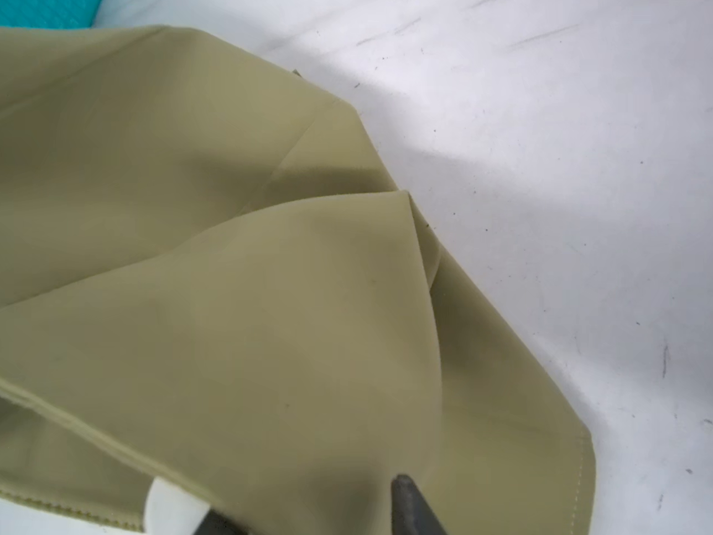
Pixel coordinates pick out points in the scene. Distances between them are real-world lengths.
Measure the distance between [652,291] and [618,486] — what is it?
3.40 inches

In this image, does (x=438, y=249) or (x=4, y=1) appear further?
(x=4, y=1)

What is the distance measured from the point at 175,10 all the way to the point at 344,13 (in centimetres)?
18.0

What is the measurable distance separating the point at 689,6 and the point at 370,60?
167 millimetres

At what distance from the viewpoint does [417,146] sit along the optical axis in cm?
24.2

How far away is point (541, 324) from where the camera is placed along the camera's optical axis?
0.666ft

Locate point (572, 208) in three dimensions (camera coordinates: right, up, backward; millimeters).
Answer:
(112, 28, -210)

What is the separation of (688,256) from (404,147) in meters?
0.151

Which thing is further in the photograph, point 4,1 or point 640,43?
point 4,1

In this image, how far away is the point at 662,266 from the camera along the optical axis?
0.193 m

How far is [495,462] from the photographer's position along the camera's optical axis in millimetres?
188

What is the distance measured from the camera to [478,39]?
24.3 centimetres

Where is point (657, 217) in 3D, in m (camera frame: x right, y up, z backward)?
(0.144, 0.022, -0.198)

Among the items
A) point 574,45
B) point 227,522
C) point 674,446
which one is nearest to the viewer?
point 227,522

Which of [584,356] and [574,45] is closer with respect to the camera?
[584,356]

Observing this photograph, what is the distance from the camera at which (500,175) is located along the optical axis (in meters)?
0.223

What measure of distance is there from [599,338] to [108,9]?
50.8cm

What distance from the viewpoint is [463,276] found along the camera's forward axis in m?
0.211

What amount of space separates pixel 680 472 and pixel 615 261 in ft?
0.299

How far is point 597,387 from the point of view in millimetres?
191

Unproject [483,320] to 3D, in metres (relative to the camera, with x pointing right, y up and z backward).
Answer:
(0.065, -0.026, -0.203)

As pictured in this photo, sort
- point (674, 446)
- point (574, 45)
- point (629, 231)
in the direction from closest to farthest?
point (674, 446)
point (629, 231)
point (574, 45)

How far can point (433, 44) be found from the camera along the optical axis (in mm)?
251
